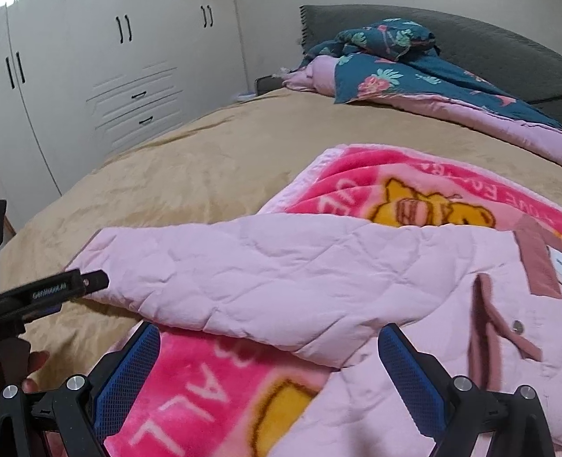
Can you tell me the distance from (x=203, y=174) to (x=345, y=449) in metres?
0.555

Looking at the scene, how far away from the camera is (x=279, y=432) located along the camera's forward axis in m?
0.162

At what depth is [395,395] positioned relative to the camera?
15.5 cm

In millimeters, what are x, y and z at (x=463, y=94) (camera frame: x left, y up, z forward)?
(-753, 566, 824)

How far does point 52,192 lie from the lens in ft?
4.118

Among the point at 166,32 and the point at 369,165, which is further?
the point at 166,32

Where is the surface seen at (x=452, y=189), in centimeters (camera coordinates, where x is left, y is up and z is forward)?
(-30.5, 7.6, 40.8)

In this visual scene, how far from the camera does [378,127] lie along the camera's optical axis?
2.537 ft

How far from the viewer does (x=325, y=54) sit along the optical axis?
1302 millimetres

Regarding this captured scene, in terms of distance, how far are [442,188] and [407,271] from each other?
0.854 ft

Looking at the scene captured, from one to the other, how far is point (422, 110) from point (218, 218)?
91.6 centimetres

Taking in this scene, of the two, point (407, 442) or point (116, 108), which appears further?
point (116, 108)

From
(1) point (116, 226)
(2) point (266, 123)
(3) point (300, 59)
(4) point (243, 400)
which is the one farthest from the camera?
(3) point (300, 59)

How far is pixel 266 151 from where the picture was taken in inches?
25.32

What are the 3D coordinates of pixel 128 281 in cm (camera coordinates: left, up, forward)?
(17.2, -5.7, 26.8)

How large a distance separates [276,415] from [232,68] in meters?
2.674

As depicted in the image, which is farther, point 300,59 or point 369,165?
point 300,59

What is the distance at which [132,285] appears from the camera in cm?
25.9

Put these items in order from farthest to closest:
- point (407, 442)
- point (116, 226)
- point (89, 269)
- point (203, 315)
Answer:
point (116, 226) → point (89, 269) → point (203, 315) → point (407, 442)

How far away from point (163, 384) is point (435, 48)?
1.925 meters

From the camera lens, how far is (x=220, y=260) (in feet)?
0.893

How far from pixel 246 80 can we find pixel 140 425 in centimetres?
279.7

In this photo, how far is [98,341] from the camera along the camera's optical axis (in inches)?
9.34
